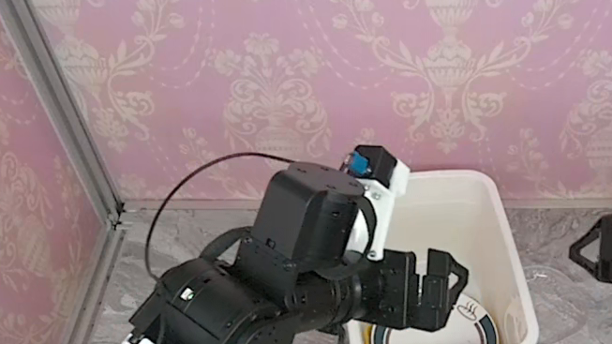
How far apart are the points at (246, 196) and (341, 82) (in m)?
0.302
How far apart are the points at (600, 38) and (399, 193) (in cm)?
58.2
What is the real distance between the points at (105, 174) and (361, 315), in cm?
83.3
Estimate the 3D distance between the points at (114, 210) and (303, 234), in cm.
91.4
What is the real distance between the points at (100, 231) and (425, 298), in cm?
90.4
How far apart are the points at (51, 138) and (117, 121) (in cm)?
10.4
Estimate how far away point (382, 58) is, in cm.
104.4
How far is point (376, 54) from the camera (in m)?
1.040
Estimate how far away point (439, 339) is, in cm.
101.8
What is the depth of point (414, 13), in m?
0.987
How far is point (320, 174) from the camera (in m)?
0.494
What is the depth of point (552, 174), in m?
1.221
